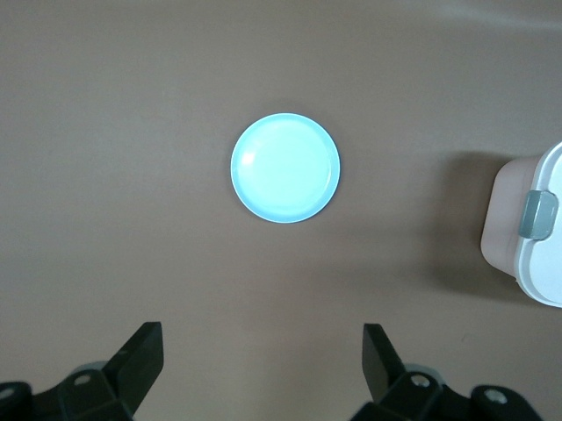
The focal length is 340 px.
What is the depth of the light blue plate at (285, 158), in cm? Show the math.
Real size ≈ 18.5 cm
Edges: (285, 113), (285, 222)
Size in the image = 222 − 113 = 109 px
Depth = focal length × real size / size in the image = 340 × 18.5 / 109 = 57.7 cm
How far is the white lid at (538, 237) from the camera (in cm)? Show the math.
Real size ≈ 18.6 cm
Edges: (538, 165), (538, 300)
Size in the image = 300 − 165 = 135 px
Depth = focal length × real size / size in the image = 340 × 18.6 / 135 = 46.8 cm
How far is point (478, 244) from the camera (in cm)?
61.0
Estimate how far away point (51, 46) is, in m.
0.574
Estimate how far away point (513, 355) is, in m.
0.631
